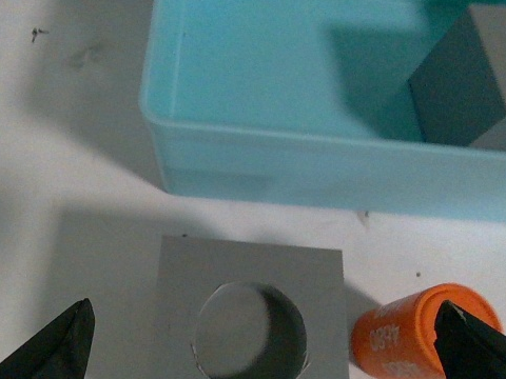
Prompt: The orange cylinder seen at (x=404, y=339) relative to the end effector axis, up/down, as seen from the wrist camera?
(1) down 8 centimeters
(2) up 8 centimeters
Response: 1

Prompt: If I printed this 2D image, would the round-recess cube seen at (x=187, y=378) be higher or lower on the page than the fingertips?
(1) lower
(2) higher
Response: 1

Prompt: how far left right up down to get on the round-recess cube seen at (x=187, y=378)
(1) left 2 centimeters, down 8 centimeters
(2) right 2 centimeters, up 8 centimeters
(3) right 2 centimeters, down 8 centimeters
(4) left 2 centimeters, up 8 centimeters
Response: 1

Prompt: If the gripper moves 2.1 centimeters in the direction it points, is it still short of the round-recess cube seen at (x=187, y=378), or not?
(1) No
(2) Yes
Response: 2

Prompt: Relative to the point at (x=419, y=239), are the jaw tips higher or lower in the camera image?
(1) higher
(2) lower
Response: 2

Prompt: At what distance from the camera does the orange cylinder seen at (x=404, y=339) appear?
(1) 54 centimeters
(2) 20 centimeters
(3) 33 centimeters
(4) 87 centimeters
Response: 2

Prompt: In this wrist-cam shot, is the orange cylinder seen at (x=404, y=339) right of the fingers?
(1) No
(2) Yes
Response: 2

